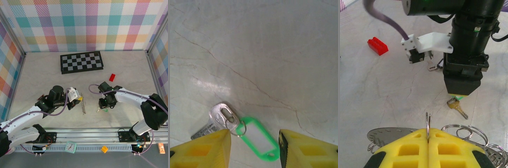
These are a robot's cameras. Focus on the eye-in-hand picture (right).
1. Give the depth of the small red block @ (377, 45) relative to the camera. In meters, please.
~0.391 meters.
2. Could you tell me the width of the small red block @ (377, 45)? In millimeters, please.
~36 millimeters.
